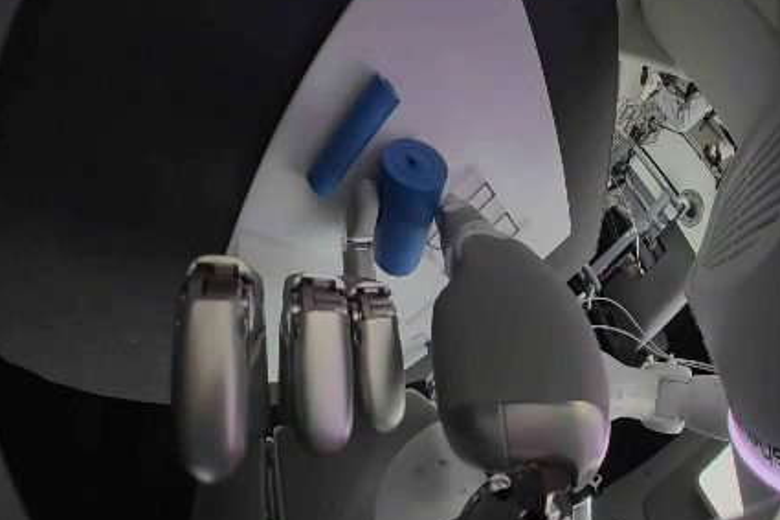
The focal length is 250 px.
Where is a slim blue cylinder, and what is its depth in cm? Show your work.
Location: (377, 103)
Edge pixels: (312, 189), (388, 85)
Span in pixels = √((388 - 312)² + (189 - 85)²) = 129 px
Actual span ≈ 4.8 cm
Depth = focal length × actual span / span in pixels = 250 × 4.8 / 129 = 9.3 cm
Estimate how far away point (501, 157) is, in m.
0.16
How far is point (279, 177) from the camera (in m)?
0.11
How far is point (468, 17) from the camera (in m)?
0.09
